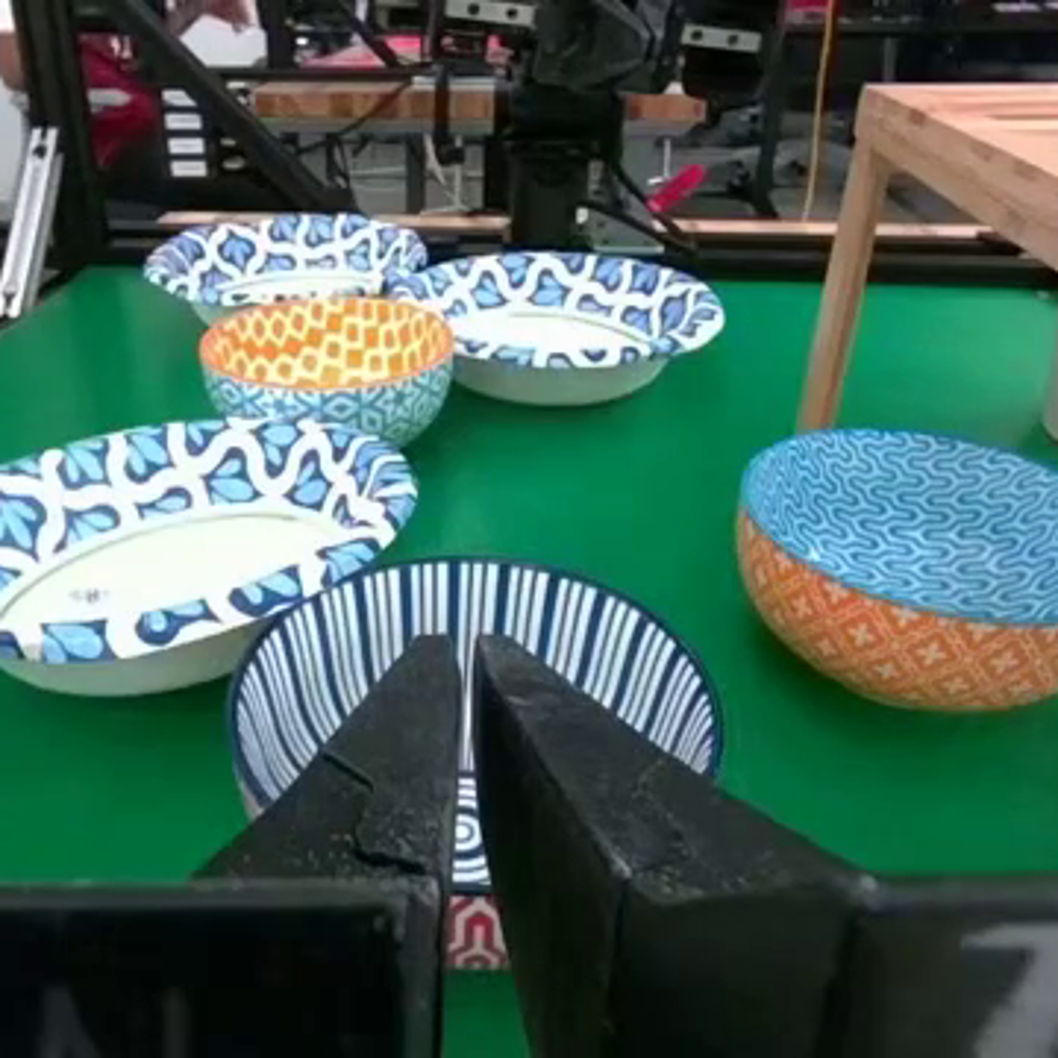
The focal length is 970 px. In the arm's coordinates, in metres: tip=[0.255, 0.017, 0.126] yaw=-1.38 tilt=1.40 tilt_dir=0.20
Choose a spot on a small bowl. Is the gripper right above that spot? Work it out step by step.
Small bowl: at (342, 357)
Spot straight below the gripper: below the picture
Error right in the picture ~ -0.043 m
Error up in the picture ~ 0.405 m
Picture right, in the arm's axes = (cos(yaw), sin(yaw)) = (cos(-1.38), sin(-1.38)) = (0.190, -0.982)
Picture up, in the arm's axes = (-sin(yaw), cos(yaw)) = (0.982, 0.190)
Move = error right * picture right + error up * picture up = -0.043 * (0.190, -0.982) + 0.405 * (0.982, 0.190) = (0.390, 0.119) m
New position = tip + move = (0.255, 0.017) + (0.390, 0.119) = (0.645, 0.136) m
Distance to move = sqrt(0.390**2 + 0.119**2) = 0.408 m
Lined up (within 0.02 m)? 0.408 >= 0.02, so no
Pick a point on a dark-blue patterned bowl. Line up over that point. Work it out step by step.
Dark-blue patterned bowl: at (92, 562)
Spot straight below the gripper: below the picture
Error right in the picture ~ -0.135 m
Error up in the picture ~ 0.237 m
Picture right, in the arm's axes = (cos(yaw), sin(yaw)) = (cos(-1.38), sin(-1.38)) = (0.190, -0.982)
Picture up, in the arm's axes = (-sin(yaw), cos(yaw)) = (0.982, 0.190)
Move = error right * picture right + error up * picture up = -0.135 * (0.190, -0.982) + 0.237 * (0.982, 0.190) = (0.207, 0.178) m
New position = tip + move = (0.255, 0.017) + (0.207, 0.178) = (0.462, 0.195) m
Distance to move = sqrt(0.207**2 + 0.178**2) = 0.273 m
Lined up already (within 0.02 m)? 0.273 >= 0.02, so no
